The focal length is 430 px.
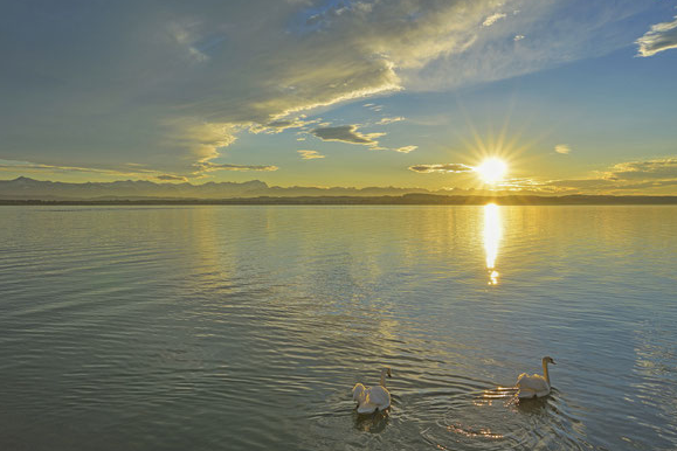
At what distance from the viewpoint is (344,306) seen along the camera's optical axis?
22.6 meters

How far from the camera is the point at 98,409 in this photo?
36.8ft

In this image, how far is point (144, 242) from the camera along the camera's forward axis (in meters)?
53.8

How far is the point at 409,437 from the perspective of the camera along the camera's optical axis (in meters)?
10.1

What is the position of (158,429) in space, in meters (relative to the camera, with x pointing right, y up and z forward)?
(-4.30, -4.88, 10.34)

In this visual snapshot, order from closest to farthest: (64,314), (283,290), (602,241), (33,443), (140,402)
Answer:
(33,443)
(140,402)
(64,314)
(283,290)
(602,241)

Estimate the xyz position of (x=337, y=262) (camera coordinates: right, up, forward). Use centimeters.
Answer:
(-10, -321, 3745)

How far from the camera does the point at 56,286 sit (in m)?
26.4

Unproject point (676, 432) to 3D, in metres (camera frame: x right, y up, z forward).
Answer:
(8.18, -5.03, 10.45)

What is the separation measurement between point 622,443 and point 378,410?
568 cm

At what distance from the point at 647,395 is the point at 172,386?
45.2 feet

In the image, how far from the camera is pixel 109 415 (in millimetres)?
10908

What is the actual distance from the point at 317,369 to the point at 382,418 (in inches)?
142

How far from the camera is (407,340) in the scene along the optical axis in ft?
56.1

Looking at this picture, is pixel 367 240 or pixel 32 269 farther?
pixel 367 240

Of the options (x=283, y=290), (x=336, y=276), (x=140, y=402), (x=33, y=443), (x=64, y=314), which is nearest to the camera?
(x=33, y=443)

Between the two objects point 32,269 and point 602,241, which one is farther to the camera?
point 602,241

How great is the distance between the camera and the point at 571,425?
10798 mm

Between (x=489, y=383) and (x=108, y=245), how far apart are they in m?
47.1

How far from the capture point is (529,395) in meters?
12.0

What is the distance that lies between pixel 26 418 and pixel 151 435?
11.2 feet

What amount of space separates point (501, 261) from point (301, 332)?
27128 millimetres

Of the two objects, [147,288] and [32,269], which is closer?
[147,288]
